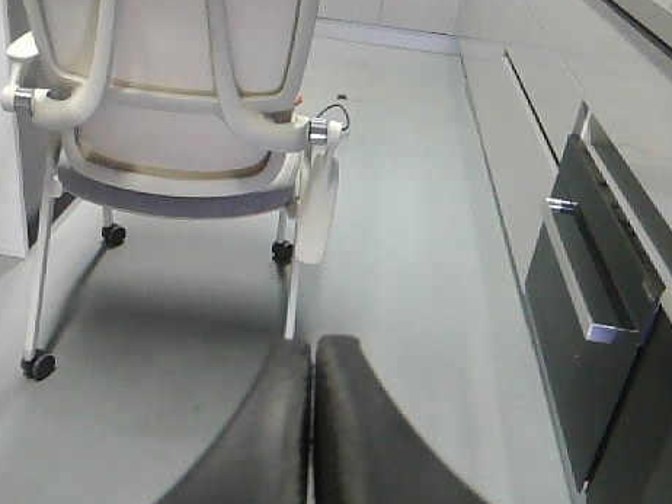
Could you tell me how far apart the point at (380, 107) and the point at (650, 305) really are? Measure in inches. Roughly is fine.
That's roughly 81 inches.
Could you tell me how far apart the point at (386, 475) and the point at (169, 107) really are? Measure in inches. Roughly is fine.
That's roughly 42 inches.
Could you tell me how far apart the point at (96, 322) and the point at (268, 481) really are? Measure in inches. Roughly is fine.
That's roughly 62 inches.
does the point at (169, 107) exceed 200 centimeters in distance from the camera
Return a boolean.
False
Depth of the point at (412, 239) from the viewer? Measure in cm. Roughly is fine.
Somewhere near 201 centimeters.
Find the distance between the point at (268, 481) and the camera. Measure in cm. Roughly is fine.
Its depth is about 8 centimeters.
